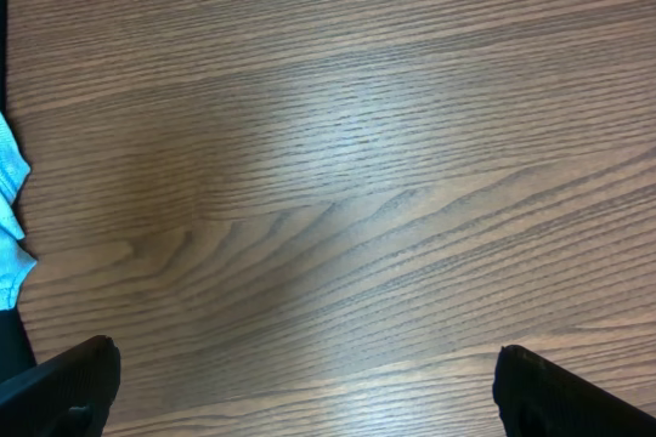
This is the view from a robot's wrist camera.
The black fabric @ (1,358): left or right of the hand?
left
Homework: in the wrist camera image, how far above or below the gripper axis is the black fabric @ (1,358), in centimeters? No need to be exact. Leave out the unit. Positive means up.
-12
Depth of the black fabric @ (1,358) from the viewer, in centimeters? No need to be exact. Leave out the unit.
25
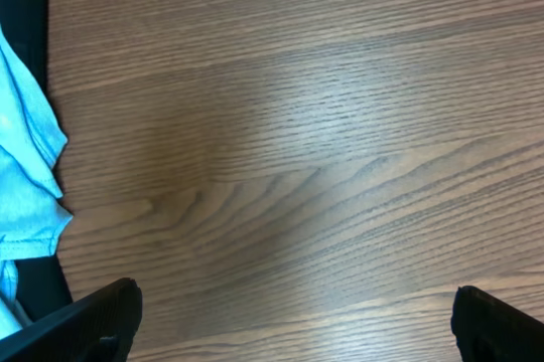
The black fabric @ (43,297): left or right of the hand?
left
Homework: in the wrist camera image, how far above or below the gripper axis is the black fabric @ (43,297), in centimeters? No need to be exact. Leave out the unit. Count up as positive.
-12
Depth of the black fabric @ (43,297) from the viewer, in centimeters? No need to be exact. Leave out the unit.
25
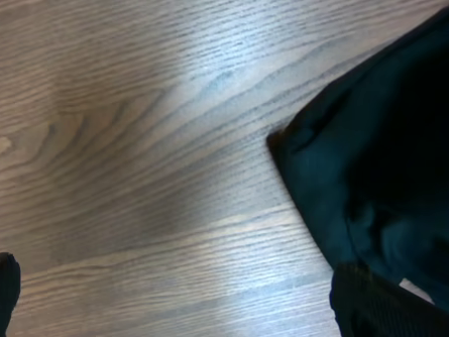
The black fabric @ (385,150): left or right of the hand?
right
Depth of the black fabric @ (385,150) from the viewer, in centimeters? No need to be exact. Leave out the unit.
27
